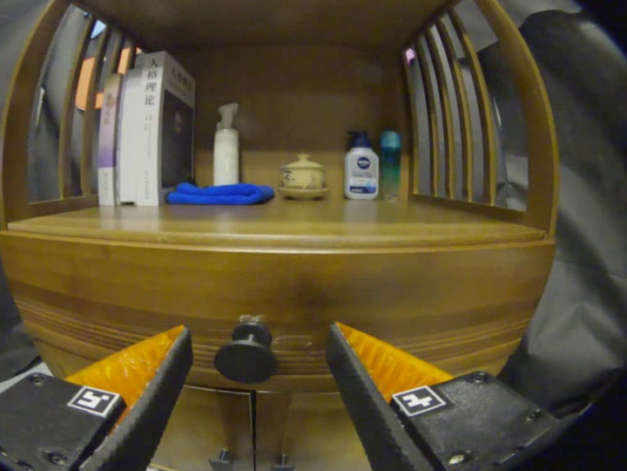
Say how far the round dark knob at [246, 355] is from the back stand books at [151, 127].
35.4 centimetres.
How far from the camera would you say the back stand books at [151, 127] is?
31.9 centimetres.
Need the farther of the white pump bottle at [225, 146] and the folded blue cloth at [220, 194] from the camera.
The white pump bottle.
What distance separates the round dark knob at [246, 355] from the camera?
14.5 centimetres.
